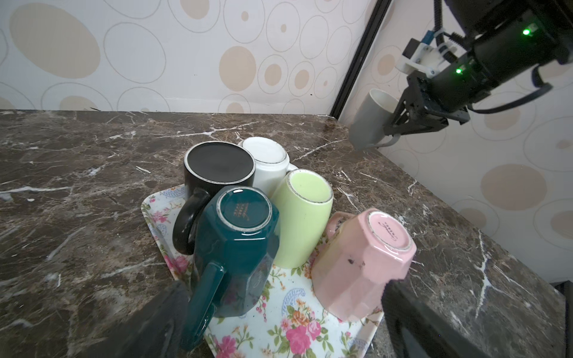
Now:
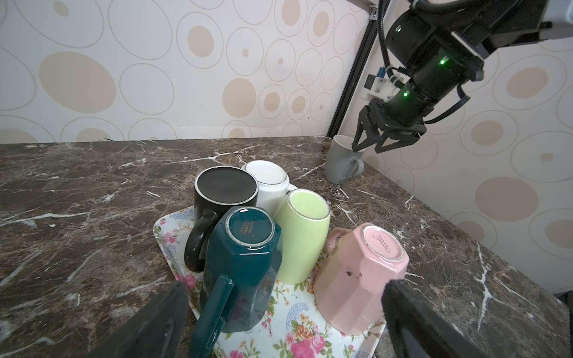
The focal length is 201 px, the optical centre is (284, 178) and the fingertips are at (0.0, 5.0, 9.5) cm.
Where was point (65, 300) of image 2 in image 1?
[45, 280]
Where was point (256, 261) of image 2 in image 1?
[251, 246]
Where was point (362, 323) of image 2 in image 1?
[361, 310]
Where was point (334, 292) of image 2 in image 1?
[334, 279]
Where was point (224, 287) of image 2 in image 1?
[215, 274]
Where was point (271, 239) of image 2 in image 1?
[268, 223]
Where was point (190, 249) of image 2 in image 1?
[179, 231]
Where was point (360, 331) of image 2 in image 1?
[358, 318]
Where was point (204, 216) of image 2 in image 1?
[194, 196]
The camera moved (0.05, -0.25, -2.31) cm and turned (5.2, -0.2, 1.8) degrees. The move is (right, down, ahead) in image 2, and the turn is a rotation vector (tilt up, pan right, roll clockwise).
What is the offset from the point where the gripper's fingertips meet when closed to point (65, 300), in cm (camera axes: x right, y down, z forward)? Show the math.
Same point in image 1: (45, 280)
Lens distortion: small
Corrected for the turn = (45, 280) rotated by (-5.2, 0.2, -1.8) degrees = (38, 312)
Parallax in x = 38 - 65 = -27 px
Pixels from centre = 38 - 284 = -246 px
Depth = (focal length * move right - pixels from centre * move ahead) / parallax = (201 * 0.05 - (-246) * (-2.31)) / (-27) = (10.05 - 568.26) / (-27) = -558.21 / (-27) = 20.7 cm
Right of the camera ~ -22.6 cm
Down from the camera ~ 11.8 cm
Offset = (right, down, depth) - fingertips = (-22.6, 11.8, 20.7) - (0.0, 5.0, 9.5) = (-22.6, 6.8, 11.2) cm
Between the fingers? no
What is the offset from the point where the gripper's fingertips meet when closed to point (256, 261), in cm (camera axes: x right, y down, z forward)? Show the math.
Same point in image 1: (251, 246)
Lens distortion: small
Corrected for the turn = (251, 246) rotated by (-5.2, 0.2, -1.8) degrees = (253, 268)
Parallax in y = 268 - 261 = 7 px, too small to triangulate
Depth ~ 17.3 cm
Right of the camera ~ -2.4 cm
Down from the camera ~ 6.7 cm
Offset = (right, down, depth) - fingertips = (-2.4, 6.7, 17.3) - (0.0, 5.0, 9.5) = (-2.4, 1.7, 7.8) cm
Between the fingers? no
